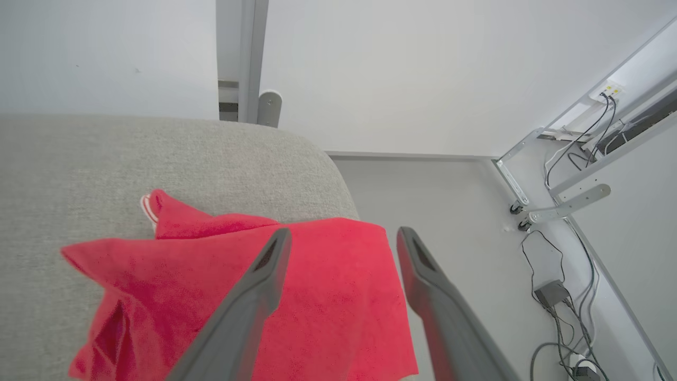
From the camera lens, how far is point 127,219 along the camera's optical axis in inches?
8.42

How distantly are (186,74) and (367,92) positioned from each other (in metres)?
0.357

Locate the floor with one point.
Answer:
(449, 211)

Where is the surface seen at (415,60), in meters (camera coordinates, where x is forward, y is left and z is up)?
(0.551, -0.167, 0.277)

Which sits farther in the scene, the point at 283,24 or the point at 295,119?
the point at 295,119

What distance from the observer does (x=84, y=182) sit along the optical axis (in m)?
0.219

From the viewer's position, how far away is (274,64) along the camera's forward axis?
1.470 feet

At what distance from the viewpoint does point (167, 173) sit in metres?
0.253

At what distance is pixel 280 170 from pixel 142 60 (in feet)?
0.767

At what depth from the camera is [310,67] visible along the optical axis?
47.9cm

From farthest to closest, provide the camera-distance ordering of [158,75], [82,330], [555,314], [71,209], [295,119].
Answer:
1. [555,314]
2. [295,119]
3. [158,75]
4. [71,209]
5. [82,330]

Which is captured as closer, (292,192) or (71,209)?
(71,209)

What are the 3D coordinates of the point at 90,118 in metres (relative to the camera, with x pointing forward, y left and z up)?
(0.262, 0.257, 0.075)

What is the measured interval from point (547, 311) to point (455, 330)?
110.1 centimetres

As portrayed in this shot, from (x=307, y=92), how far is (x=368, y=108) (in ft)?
0.550

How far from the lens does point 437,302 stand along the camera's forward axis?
75 mm

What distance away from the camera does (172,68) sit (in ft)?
1.142

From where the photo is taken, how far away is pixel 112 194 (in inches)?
8.74
